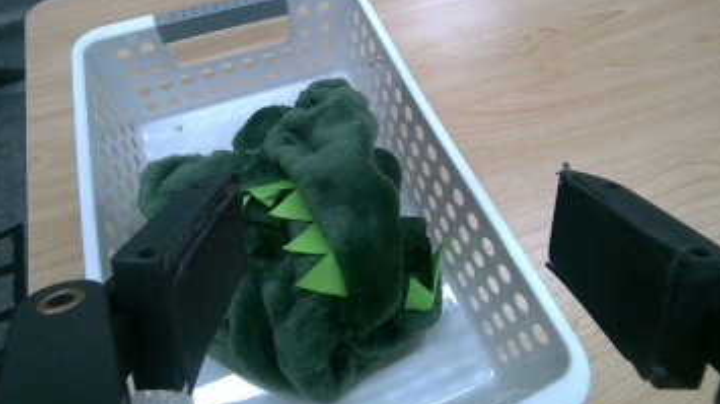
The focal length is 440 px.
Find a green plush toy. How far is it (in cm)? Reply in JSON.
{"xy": [335, 303], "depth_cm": 16.4}
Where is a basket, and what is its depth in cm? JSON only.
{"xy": [497, 360], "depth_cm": 22.2}
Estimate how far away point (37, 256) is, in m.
0.256
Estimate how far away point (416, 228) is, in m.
0.224
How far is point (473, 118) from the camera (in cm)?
31.8
